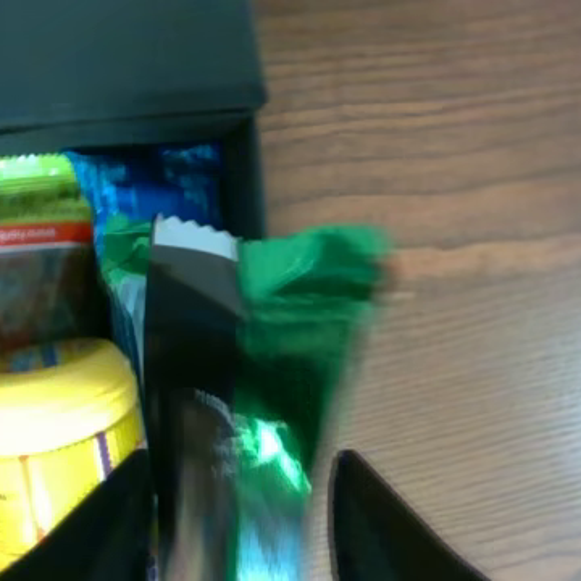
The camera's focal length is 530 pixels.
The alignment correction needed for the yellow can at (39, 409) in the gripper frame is 57 mm left and 25 mm down.
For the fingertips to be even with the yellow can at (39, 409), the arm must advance 50 mm.
